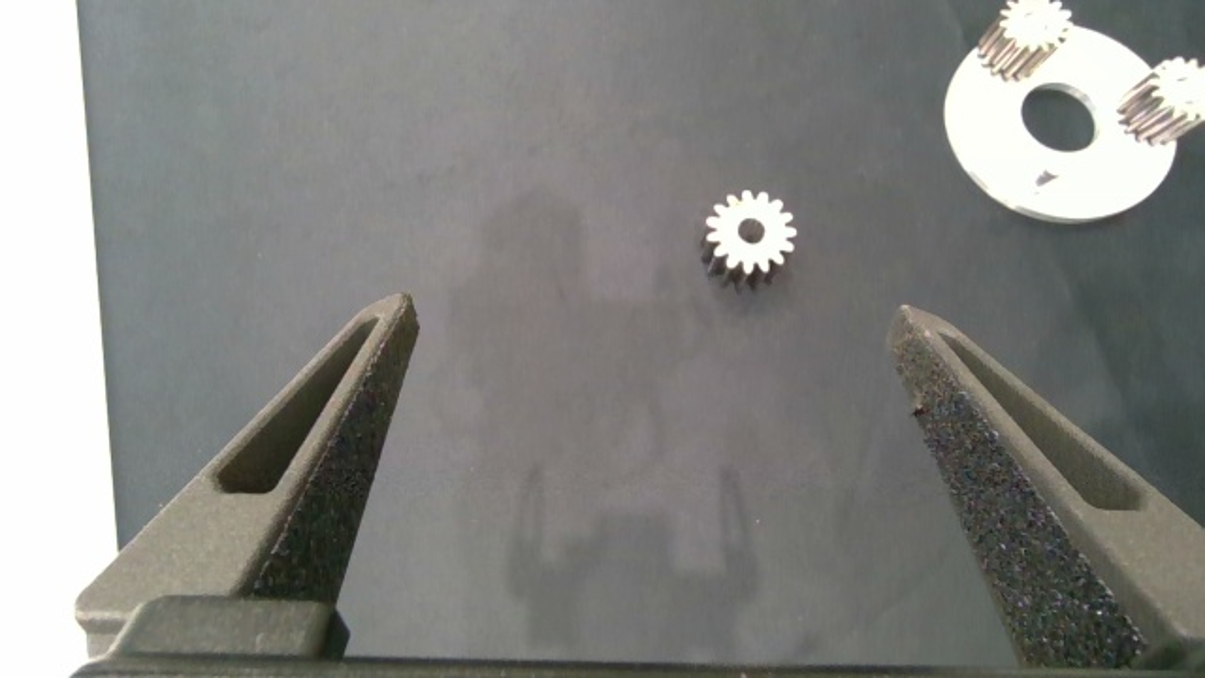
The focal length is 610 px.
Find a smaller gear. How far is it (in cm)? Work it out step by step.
Pixel: (746, 242)
Edge pixels: (723, 277), (771, 201)
Apparent size = √((771 − 723)² + (277 − 201)²) = 90 px
Actual size ≈ 5.2 cm
Distance = focal length × actual size / apparent size = 610 × 5.2 / 90 = 35.2 cm
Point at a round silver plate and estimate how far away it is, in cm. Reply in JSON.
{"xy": [1064, 187], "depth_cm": 37.6}
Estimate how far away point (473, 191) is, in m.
0.390
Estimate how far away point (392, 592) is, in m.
0.334
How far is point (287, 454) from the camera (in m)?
0.089
